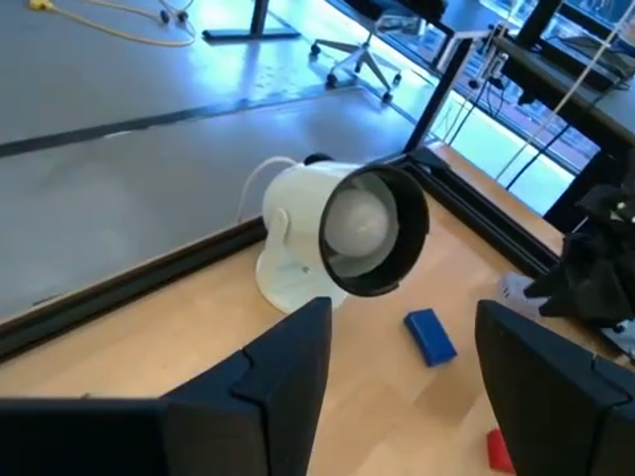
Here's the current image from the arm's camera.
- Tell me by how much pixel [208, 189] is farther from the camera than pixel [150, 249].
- around 0.30 metres
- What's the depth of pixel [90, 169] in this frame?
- around 1.71 metres
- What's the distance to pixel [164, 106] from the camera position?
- around 2.15 metres
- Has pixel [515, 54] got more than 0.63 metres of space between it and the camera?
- yes
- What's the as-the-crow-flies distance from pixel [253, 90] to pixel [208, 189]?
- around 0.95 metres
